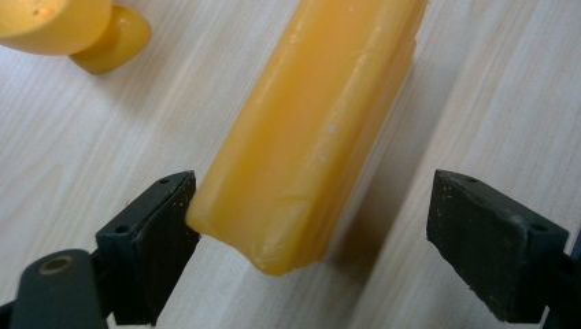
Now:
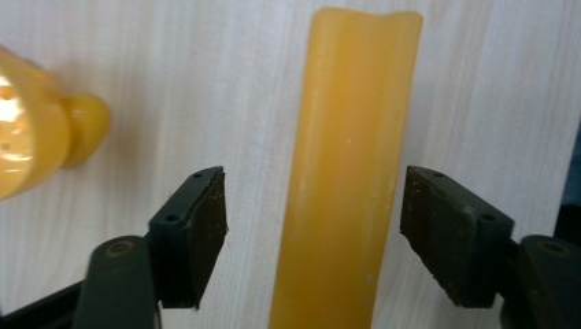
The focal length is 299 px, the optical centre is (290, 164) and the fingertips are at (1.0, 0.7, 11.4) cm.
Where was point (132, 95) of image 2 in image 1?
[175, 25]
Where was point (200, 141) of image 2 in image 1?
[217, 75]
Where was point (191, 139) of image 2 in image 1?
[210, 71]
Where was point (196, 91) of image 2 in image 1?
[232, 32]
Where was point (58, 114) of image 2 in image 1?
[105, 10]
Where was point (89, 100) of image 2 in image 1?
[138, 16]
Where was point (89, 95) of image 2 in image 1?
[140, 15]
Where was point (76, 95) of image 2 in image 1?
[128, 7]
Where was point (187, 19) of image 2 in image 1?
out of view
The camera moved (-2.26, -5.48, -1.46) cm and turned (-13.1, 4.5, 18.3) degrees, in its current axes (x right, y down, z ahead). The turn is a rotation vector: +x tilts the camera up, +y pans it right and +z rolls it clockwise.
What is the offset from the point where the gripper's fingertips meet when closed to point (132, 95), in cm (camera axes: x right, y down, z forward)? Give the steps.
In image 1: (175, 25)
Lens distortion: small
With the camera's turn undone = (175, 25) rotated by (13.1, -4.5, -18.3) degrees = (72, -19)
Parallax in y = -19 − 95 = -114 px
Pixels from centre = -19 − 164 = -183 px
Depth = (focal length × move down − pixels from centre × move ahead) / parallax = (299 × (-5.48) − (-183) × (-1.46)) / (-114) = (-1638.52 − 267.18) / (-114) = -1905.7 / (-114) = 16.7 cm
Right of the camera = (x − centre x) × depth / focal length = (132 − 290) × 16.7 / 299 = -8.8 cm
Down from the camera = (y − centre y) × depth / focal length = (95 − 164) × 16.7 / 299 = -3.9 cm
From the fingertips = (right, down, depth) − fingertips = (-8.8, -3.9, 16.7) − (1.0, 0.7, 11.4) = (-9.8, -4.6, 5.3) cm
Would the fingertips close on that exact spot? no
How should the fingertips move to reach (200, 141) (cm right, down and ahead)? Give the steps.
In image 1: (217, 75)
Lens distortion: small
With the camera's turn undone = (217, 75) rotated by (13.1, -4.5, -18.3) degrees = (145, 27)
Parallax in y = 27 − 141 = -114 px
Pixels from centre = 27 − 164 = -137 px
Depth = (focal length × move down − pixels from centre × move ahead) / parallax = (299 × (-5.48) − (-137) × (-1.46)) / (-114) = (-1638.52 − 200.02) / (-114) = -1838.54 / (-114) = 16.1 cm
Right of the camera = (x − centre x) × depth / focal length = (200 − 290) × 16.1 / 299 = -4.8 cm
Down from the camera = (y − centre y) × depth / focal length = (141 − 164) × 16.1 / 299 = -1.2 cm
From the fingertips = (right, down, depth) − fingertips = (-4.8, -1.2, 16.1) − (1.0, 0.7, 11.4) = (-5.8, -1.9, 4.7) cm
Would the fingertips close on that exact spot? no
